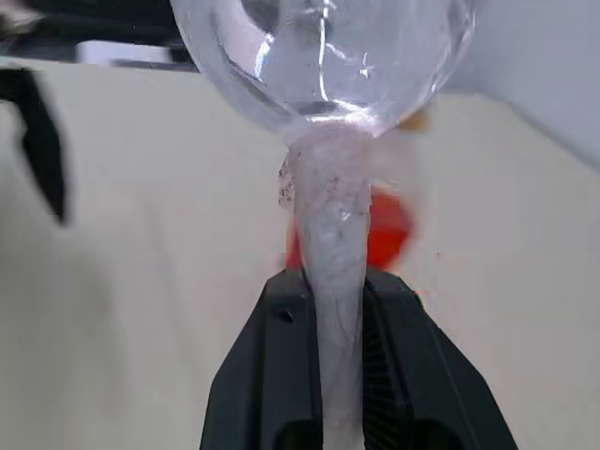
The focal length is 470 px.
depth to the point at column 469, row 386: 7 cm
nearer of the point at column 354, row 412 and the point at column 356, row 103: the point at column 354, row 412
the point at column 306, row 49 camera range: 12 cm
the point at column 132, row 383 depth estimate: 23 cm
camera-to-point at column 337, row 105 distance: 12 cm
